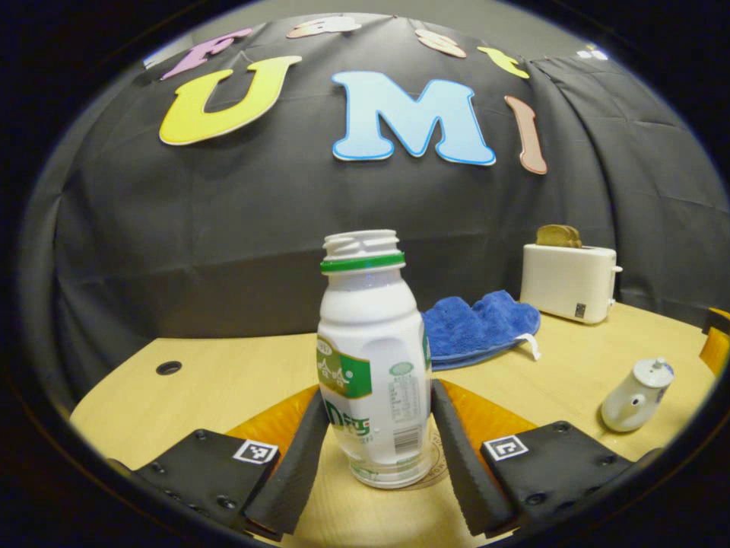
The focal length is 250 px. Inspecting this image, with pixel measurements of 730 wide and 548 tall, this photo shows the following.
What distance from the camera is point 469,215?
49.3 cm

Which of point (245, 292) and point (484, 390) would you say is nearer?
point (484, 390)

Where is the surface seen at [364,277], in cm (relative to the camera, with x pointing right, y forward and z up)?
(0.0, 9.7, -0.2)

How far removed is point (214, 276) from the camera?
432 millimetres

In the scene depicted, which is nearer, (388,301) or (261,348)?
(388,301)

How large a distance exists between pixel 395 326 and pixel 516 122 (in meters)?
0.807

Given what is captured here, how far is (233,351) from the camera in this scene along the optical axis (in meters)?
0.395

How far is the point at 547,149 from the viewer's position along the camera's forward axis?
521 millimetres

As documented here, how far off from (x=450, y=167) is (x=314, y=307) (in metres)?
0.452

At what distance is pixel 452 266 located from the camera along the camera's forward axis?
19.91 inches

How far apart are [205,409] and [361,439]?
254 mm

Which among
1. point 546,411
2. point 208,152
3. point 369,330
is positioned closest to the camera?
point 369,330

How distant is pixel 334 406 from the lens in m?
0.102

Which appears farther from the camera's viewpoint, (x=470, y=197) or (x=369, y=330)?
(x=470, y=197)

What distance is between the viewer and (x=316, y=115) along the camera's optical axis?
41.8cm

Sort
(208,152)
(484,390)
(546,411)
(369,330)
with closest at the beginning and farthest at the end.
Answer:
(369,330) → (546,411) → (484,390) → (208,152)

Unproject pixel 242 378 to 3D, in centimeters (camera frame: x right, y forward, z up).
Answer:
(-18.6, 30.0, -17.6)

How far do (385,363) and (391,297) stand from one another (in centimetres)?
3.1

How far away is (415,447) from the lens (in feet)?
0.333

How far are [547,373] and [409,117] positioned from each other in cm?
61.7

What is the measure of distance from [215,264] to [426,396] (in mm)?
476

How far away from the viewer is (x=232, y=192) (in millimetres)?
414

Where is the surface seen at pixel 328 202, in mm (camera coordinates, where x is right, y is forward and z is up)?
(-72, 448, 156)
